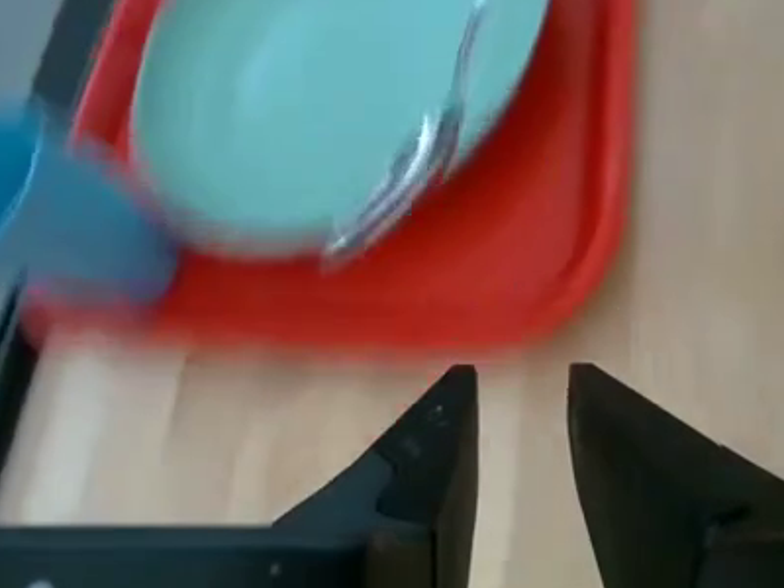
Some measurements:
Question: Would turning the camera left swing it away from or toward the blue cup?
Answer: Toward.

Question: A gripper heading camera-left to come level with the blue cup halts here. Which error is this, stopped short or overshot?
Answer: Stopped short.

